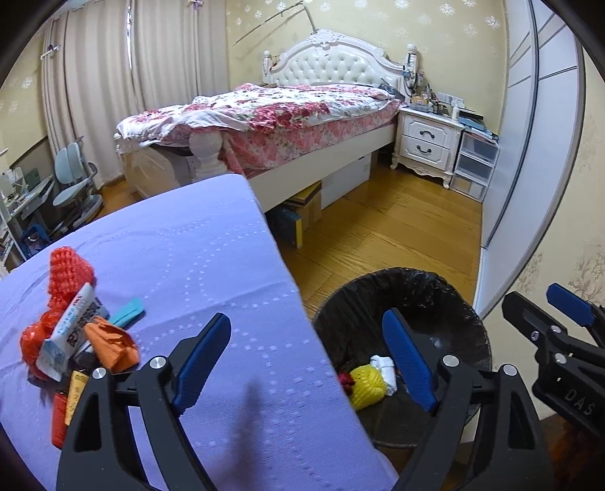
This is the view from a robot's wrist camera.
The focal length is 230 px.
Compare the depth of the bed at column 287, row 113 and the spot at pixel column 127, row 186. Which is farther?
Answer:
the spot at pixel column 127, row 186
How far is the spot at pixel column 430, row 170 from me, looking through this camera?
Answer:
about 158.4 centimetres
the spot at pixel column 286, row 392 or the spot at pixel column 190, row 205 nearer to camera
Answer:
the spot at pixel column 286, row 392
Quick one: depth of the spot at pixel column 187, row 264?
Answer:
about 19.9 centimetres
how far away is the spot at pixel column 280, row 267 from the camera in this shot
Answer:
about 19.3 centimetres
